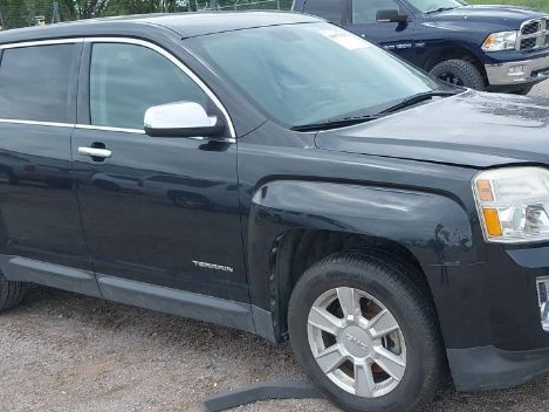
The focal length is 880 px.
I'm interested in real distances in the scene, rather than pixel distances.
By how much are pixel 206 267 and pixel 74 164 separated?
3.44 ft

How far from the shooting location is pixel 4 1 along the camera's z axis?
261 ft

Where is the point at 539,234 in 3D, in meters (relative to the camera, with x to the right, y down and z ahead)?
(1.08, 0.12, 3.51)

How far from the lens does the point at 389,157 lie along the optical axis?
3.78 metres

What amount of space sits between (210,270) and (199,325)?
1.12 m

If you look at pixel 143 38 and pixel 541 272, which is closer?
pixel 541 272

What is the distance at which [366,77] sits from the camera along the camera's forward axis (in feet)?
16.1

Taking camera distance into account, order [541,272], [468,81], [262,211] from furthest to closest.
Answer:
[468,81] → [262,211] → [541,272]

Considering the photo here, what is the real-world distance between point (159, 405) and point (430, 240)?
69.3 inches

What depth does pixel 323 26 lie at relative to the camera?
5368 mm

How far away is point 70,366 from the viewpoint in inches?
201

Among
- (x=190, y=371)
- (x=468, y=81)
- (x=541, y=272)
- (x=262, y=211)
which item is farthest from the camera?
(x=468, y=81)

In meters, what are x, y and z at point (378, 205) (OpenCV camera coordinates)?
(0.45, 0.00, 3.73)

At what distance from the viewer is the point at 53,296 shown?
21.0 ft

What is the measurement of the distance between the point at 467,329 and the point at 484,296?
164 millimetres

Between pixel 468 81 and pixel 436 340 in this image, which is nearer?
pixel 436 340

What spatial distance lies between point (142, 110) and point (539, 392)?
2.51 metres

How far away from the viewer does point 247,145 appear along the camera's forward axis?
4.21 metres

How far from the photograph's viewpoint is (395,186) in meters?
3.72

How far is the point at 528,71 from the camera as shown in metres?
11.1

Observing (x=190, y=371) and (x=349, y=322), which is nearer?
(x=349, y=322)

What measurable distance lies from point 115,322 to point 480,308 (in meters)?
2.93

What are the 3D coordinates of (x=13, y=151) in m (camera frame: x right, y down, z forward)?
(-1.55, -0.32, 5.33)
